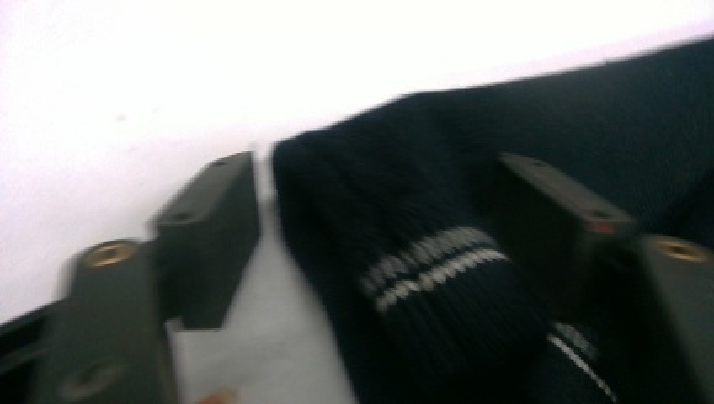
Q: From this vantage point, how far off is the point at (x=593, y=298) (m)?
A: 0.078
